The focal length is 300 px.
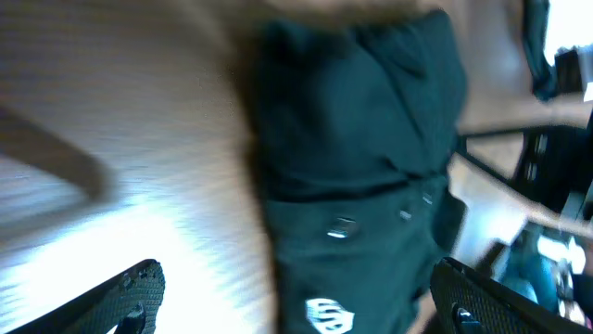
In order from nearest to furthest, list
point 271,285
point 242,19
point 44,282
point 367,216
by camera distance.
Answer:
point 44,282 → point 242,19 → point 367,216 → point 271,285

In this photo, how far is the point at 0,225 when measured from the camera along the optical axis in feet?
0.303

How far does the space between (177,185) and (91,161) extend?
0.033 m

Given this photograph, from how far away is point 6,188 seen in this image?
3.60 inches

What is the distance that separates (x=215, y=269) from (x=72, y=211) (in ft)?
0.228

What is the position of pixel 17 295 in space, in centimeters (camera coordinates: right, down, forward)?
(-9.3, 4.2, 9.9)

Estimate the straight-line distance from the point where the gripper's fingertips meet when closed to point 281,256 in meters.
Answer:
0.067

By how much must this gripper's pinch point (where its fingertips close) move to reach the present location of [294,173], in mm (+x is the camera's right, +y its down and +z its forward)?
(-1, -31, 44)

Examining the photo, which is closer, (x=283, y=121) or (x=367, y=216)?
(x=283, y=121)

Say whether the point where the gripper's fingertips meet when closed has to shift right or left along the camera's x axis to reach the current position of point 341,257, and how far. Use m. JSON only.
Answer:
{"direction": "right", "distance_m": 0.023}

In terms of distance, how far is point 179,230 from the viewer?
133 millimetres

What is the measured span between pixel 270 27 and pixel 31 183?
11.1 centimetres

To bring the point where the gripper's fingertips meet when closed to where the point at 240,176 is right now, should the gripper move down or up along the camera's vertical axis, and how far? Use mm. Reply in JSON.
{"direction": "up", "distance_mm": 29}

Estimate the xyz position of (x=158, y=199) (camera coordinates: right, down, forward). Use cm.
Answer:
(-5.8, 1.3, 12.4)

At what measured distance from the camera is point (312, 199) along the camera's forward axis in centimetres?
14.3

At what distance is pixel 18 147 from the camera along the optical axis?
0.300 feet

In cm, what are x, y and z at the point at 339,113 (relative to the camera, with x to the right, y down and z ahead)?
(1.8, -2.3, 12.9)

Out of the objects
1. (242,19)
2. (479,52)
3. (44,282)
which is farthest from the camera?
(479,52)

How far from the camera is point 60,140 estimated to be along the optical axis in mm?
98

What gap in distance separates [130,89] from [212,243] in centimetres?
7.8

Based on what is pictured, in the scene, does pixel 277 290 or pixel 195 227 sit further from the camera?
pixel 277 290

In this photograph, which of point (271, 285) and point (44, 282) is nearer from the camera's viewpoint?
point (44, 282)

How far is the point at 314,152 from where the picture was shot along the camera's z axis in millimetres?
134

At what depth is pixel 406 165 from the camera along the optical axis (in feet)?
0.557

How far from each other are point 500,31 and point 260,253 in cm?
39.8

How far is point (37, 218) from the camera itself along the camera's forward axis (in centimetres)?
9.8

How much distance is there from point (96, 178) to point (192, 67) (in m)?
0.055
